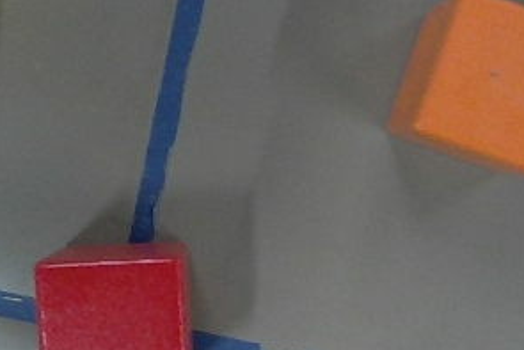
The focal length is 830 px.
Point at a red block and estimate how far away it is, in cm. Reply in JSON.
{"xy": [116, 329], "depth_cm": 27.2}
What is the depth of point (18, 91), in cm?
31.3
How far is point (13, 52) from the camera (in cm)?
31.1
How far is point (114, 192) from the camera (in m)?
0.317
